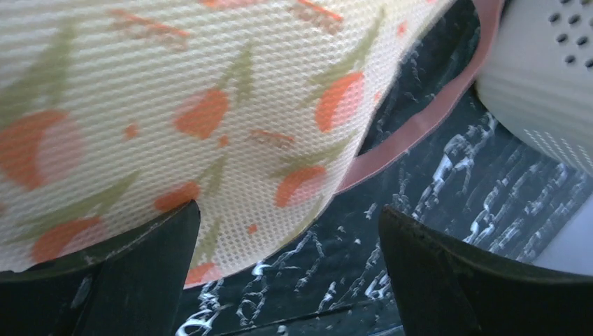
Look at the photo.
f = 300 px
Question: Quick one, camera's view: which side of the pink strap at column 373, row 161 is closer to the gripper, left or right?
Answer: left

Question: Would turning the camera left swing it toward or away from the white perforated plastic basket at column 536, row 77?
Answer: away from

